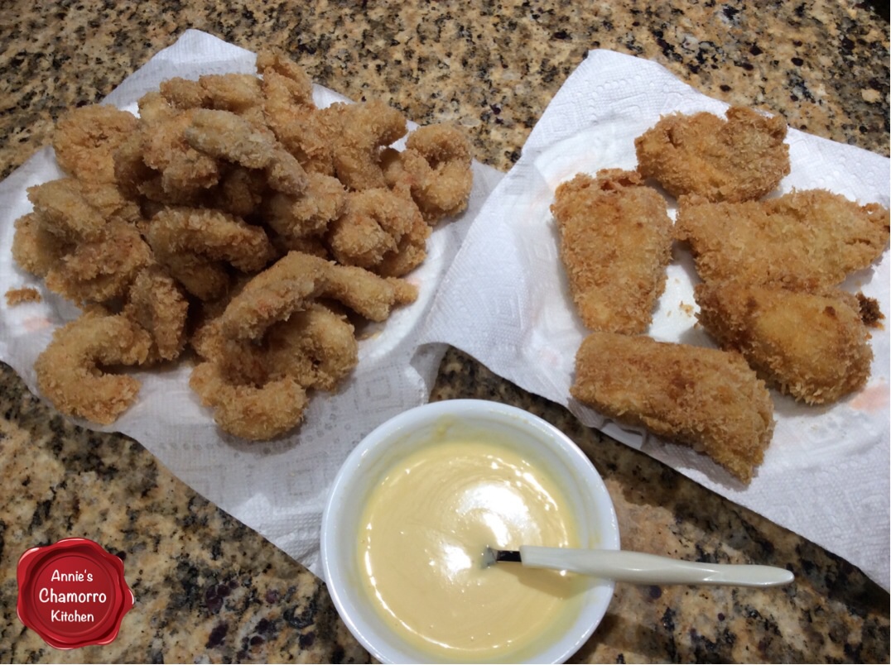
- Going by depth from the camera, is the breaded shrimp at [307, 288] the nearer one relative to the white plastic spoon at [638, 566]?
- No.
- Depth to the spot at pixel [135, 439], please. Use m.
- About 0.425 m from the camera.
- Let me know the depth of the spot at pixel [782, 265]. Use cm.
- 45.2 cm or so.
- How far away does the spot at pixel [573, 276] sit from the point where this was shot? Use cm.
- It's about 45.6 cm away.
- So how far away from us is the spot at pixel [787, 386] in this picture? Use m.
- It's 0.426 m away.
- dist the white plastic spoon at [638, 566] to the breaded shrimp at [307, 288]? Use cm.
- It's about 18.4 cm.
